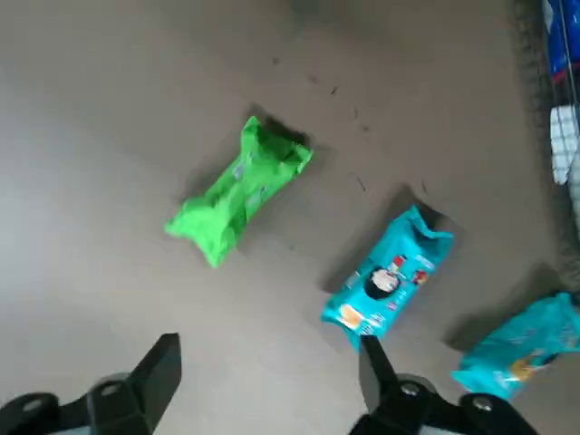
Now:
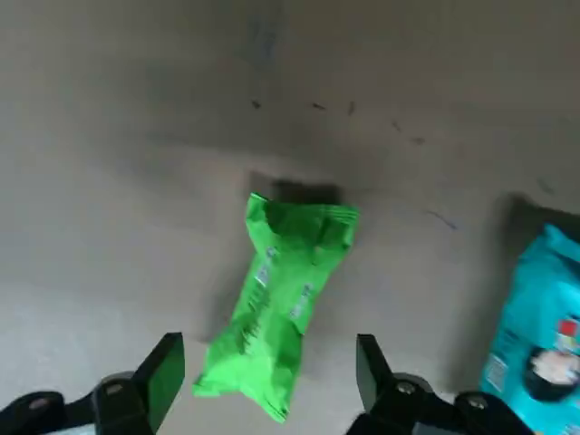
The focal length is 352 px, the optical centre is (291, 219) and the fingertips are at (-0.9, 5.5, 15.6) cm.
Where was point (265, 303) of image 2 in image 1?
[239, 180]
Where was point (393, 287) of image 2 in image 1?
[315, 212]
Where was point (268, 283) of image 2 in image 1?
[244, 172]
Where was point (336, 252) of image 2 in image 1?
[290, 171]
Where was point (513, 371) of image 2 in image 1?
[362, 278]
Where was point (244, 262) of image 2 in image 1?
[227, 160]
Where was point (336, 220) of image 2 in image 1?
[297, 154]
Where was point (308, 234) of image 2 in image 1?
[278, 154]
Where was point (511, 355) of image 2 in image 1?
[364, 270]
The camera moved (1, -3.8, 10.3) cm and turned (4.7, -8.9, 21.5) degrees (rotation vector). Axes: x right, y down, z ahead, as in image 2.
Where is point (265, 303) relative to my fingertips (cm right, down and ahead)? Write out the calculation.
Match in image 1: (239, 180)
Lens distortion: small
Without the rotation = (239, 180) rotated by (-4.7, 8.9, -21.5) degrees = (288, 220)
Disparity in y = 220 - 303 = -83 px
Pixels from centre = 220 - 219 = 1 px
Depth = (focal length · move down - pixels from centre · move ahead) / disparity = (352 · (-3.8) - 1 · 10.3) / (-83) = (-1337.6 - 10.3) / (-83) = -1347.9 / (-83) = 16.2 cm
Right of the camera = (x - centre x) · depth / focal length = (265 - 291) · 16.2 / 352 = -1.2 cm
Down from the camera = (y - centre y) · depth / focal length = (303 - 219) · 16.2 / 352 = 3.9 cm
From the fingertips = (right, down, depth) - fingertips = (-1.2, 3.9, 16.2) - (-0.9, 5.5, 15.6) = (-0.3, -1.6, 0.6) cm
Between the fingers? maybe
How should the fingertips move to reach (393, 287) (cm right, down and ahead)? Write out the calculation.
Match in image 1: (315, 212)
Lens distortion: small
Without the rotation = (315, 212) rotated by (-4.7, 8.9, -21.5) degrees = (371, 222)
Disparity in y = 222 - 287 = -65 px
Pixels from centre = 222 - 219 = 3 px
Depth = (focal length · move down - pixels from centre · move ahead) / disparity = (352 · (-3.8) - 3 · 10.3) / (-65) = (-1337.6 - 30.9) / (-65) = -1368.5 / (-65) = 21.1 cm
Right of the camera = (x - centre x) · depth / focal length = (393 - 291) · 21.1 / 352 = 6.1 cm
Down from the camera = (y - centre y) · depth / focal length = (287 - 219) · 21.1 / 352 = 4.1 cm
From the fingertips = (right, down, depth) - fingertips = (6.1, 4.1, 21.1) - (-0.9, 5.5, 15.6) = (7.0, -1.4, 5.5) cm
Between the fingers? no
